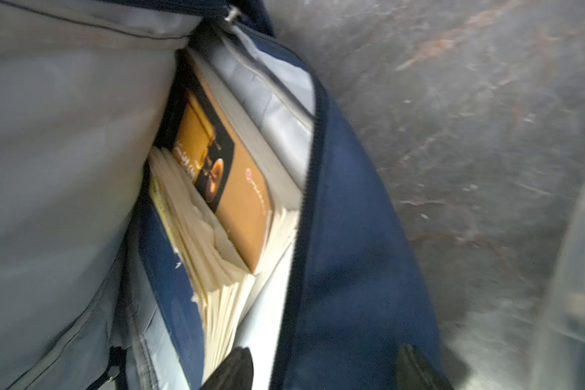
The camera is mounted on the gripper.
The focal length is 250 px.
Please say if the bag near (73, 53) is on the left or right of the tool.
left

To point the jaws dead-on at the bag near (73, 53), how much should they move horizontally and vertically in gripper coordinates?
left by 11.6 centimetres, up by 9.7 centimetres

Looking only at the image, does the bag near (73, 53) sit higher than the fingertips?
yes

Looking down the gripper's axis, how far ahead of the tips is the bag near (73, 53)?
7.8 centimetres

